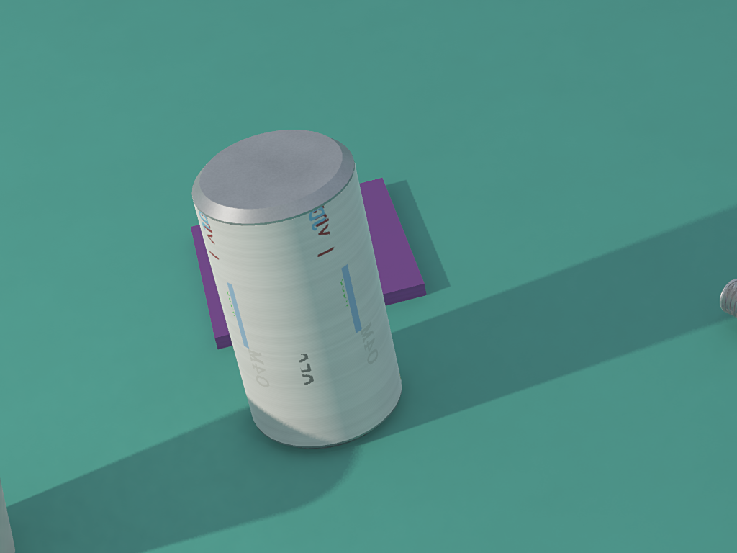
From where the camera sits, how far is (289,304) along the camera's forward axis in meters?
0.744

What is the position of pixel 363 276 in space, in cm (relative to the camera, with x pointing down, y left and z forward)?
(0.0, 0.2, 75.7)

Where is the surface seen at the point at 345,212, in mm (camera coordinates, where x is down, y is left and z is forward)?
(-25, 9, 736)

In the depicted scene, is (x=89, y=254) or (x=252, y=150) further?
(x=89, y=254)

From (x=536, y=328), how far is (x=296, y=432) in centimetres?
12.3

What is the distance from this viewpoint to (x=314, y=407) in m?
0.773

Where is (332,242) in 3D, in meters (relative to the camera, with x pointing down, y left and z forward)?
(-0.013, 0.014, 0.736)

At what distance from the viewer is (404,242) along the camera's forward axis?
0.895m

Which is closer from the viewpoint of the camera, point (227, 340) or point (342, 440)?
point (342, 440)

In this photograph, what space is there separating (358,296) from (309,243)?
1.52 inches

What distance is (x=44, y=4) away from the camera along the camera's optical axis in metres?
1.204

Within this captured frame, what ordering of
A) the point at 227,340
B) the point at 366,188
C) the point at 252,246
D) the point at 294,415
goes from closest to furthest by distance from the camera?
the point at 252,246, the point at 294,415, the point at 227,340, the point at 366,188

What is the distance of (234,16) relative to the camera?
1.141m

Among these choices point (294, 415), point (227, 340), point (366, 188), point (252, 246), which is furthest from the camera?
point (366, 188)

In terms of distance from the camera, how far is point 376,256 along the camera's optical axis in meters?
0.890

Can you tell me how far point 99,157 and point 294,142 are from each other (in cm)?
29.4

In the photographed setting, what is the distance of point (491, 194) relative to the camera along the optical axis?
3.047 feet

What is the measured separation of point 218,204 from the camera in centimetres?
73.1

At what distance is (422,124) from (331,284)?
0.269 metres

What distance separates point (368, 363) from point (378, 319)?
0.74 inches

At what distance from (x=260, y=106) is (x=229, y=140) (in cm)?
3.5

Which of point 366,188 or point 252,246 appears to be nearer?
point 252,246

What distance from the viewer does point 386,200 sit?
0.929 meters
